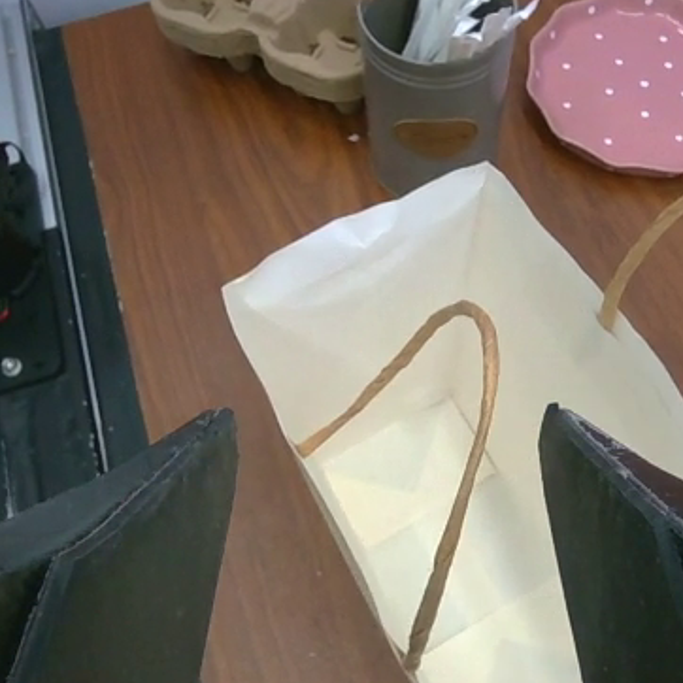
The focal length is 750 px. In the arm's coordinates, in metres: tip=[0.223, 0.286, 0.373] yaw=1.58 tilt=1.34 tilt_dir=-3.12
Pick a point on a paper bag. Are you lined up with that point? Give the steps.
Paper bag: pixel (466, 604)
Going straight down, the gripper lands at: (404, 611)
Offset right in the picture ≈ 0.040 m
Offset up in the picture ≈ 0.005 m
Picture right, in the arm's axes = (cos(yaw), sin(yaw)) = (cos(1.58), sin(1.58)) = (-0.009, 1.000)
Picture up, in the arm's axes = (-sin(yaw), cos(yaw)) = (-1.000, -0.009)
Move = offset right · picture right + offset up · picture up = 0.040 · (-0.009, 1.000) + 0.005 · (-1.000, -0.009) = (-0.005, 0.040) m
New position = tip + move = (0.223, 0.286) + (-0.005, 0.040) = (0.218, 0.326) m
Distance to move = √((-0.005)² + 0.040²) = 0.040 m
Lined up (within 0.02 m)? 0.040 ≥ 0.02, so no
